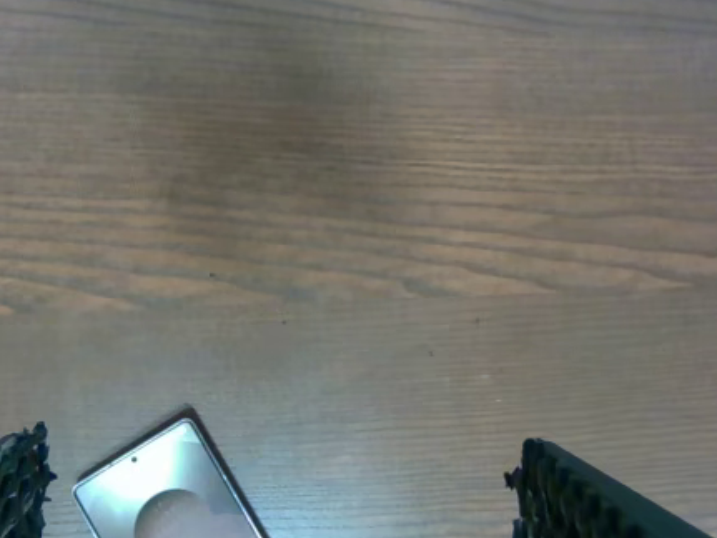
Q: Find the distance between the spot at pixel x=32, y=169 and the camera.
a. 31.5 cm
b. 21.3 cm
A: a
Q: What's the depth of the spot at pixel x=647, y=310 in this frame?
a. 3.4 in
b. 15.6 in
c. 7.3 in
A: b
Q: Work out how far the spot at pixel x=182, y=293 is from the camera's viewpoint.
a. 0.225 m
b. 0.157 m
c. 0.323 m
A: c
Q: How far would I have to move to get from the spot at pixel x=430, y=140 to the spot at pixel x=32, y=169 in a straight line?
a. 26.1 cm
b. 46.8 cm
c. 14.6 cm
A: a
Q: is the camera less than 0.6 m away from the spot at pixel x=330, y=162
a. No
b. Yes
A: b
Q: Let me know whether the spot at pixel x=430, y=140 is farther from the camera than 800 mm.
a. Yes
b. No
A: b
